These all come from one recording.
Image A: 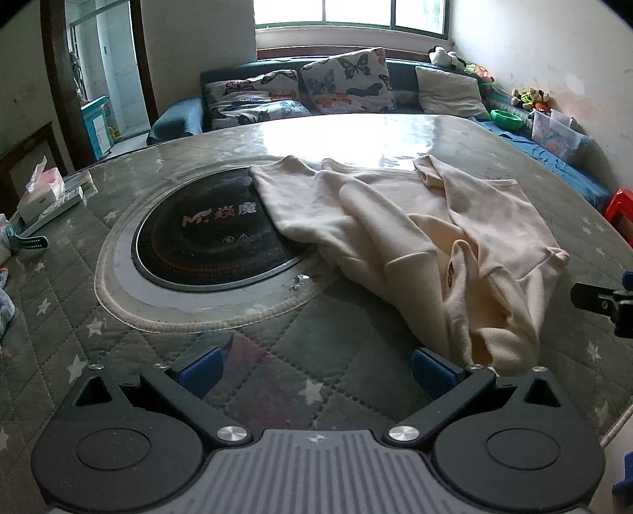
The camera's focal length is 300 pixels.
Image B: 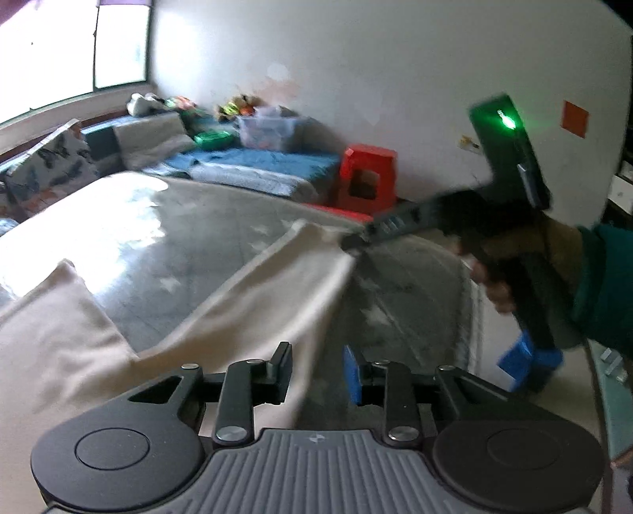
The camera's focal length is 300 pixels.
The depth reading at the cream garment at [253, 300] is 0.222 meters.
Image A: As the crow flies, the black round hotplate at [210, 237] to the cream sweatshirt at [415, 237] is 0.202 meters.
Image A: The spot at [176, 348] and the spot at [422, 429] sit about 0.189 meters from each other.
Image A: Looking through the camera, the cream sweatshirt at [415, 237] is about 0.208 meters away.
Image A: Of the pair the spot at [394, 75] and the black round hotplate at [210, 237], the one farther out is the spot at [394, 75].
